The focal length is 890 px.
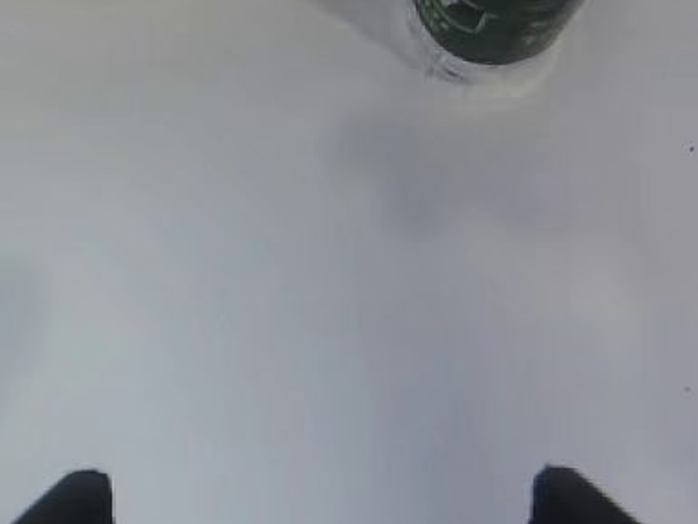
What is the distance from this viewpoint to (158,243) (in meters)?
0.34

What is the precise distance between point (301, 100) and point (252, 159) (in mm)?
31

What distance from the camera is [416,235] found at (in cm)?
35.1

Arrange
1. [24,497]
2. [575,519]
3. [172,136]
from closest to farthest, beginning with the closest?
[575,519] → [24,497] → [172,136]

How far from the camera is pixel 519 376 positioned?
0.35 m

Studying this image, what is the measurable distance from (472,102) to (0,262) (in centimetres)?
19.5

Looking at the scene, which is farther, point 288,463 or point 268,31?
point 268,31

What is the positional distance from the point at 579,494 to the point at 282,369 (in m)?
0.23

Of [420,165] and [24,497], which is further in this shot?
[420,165]

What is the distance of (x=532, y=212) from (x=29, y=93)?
0.664 feet

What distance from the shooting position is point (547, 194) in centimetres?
35.9

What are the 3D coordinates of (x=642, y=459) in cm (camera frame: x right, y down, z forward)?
(11.2, 7.6, 34.5)

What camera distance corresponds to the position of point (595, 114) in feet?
1.21

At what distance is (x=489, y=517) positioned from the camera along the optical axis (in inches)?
13.21

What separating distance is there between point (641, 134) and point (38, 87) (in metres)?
0.24

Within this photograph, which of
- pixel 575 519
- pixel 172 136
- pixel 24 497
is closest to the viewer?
pixel 575 519

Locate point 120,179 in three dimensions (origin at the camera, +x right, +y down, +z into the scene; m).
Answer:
(-0.089, -0.032, 0.343)

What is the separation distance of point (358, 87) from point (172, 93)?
74 millimetres

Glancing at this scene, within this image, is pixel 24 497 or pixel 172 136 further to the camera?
pixel 172 136

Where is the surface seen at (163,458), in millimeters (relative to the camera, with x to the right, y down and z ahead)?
(-69, 73, 327)

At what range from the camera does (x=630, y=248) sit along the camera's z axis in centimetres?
35.9

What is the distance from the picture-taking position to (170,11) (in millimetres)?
357

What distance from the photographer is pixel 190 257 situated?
34.1cm
